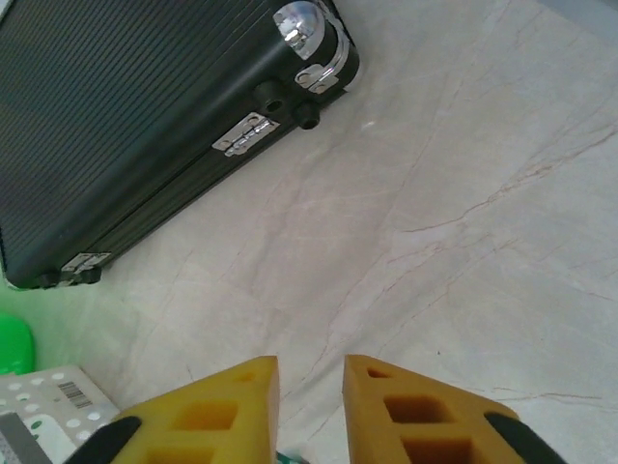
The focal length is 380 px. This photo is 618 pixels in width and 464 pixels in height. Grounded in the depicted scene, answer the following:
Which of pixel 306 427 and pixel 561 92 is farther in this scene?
pixel 306 427

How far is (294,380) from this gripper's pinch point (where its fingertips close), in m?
0.142

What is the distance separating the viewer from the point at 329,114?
21.4 cm

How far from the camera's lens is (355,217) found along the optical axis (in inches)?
8.08

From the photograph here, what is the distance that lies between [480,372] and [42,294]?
0.409 metres

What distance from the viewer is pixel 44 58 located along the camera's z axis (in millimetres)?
256

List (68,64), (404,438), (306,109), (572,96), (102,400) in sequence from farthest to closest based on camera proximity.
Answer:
(102,400) > (68,64) > (306,109) > (572,96) > (404,438)

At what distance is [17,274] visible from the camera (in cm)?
27.3

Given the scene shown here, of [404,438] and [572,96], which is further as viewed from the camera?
[572,96]

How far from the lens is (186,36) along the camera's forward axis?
0.182 meters

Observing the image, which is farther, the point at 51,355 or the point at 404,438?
the point at 51,355

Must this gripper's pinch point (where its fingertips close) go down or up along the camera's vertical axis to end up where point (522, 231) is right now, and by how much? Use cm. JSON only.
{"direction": "up", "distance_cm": 3.6}

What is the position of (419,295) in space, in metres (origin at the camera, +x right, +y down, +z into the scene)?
(0.057, 0.031, 0.187)

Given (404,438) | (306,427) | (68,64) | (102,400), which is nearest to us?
(404,438)

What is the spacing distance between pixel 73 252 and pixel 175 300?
0.075m

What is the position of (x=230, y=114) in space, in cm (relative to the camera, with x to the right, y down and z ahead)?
(-3.5, -5.7, 18.1)

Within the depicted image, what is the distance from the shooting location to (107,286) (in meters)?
0.325

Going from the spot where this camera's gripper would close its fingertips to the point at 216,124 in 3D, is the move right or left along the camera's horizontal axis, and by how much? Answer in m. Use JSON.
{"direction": "left", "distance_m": 0.044}

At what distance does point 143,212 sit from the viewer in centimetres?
24.1

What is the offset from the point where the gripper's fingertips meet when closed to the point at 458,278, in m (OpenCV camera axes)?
(0.071, -0.014, 0.085)

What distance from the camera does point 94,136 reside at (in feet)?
0.735

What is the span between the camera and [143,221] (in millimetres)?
253

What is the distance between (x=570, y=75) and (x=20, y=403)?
15.30 inches

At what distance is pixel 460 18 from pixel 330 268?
0.139 meters

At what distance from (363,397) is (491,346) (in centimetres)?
12.6

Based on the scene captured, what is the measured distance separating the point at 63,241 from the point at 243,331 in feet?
0.434

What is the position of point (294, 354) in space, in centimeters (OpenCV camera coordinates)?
(-0.6, 7.2, 22.5)
